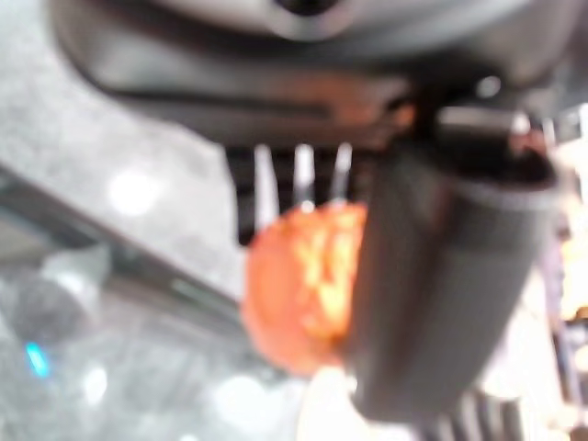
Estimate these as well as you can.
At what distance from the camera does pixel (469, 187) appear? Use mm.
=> 42 mm
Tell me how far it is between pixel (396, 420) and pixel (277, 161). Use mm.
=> 105 mm
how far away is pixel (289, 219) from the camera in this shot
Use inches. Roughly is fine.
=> 5 in
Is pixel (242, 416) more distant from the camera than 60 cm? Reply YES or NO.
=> NO
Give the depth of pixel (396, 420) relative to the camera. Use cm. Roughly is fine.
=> 8 cm
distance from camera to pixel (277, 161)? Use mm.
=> 125 mm
